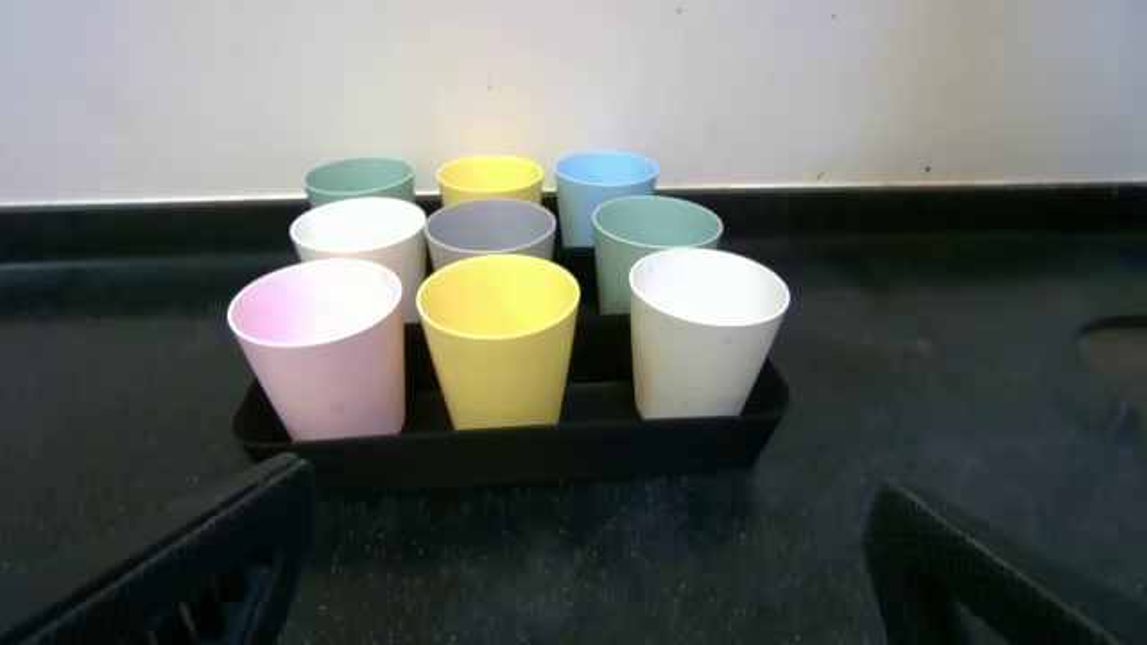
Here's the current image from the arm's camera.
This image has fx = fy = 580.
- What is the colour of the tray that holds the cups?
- The tray is black.
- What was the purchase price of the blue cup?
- The price of the blue cup cannot be determined from the photo.
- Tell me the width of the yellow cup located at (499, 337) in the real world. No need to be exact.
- I'd put it at 6 cm.
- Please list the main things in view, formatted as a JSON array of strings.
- ["cups", "tray", "dark countertop", "pale wall", "gripper fingers"]
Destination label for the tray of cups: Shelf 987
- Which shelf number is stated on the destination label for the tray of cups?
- Shelf 987
